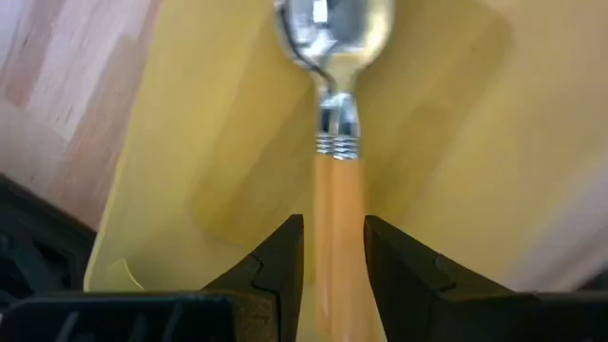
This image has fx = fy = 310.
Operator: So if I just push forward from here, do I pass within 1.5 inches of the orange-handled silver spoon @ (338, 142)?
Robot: Yes.
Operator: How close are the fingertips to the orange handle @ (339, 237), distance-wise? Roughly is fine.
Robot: 0.02 metres in a straight line.
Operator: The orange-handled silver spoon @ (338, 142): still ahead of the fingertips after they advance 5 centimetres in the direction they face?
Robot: No.
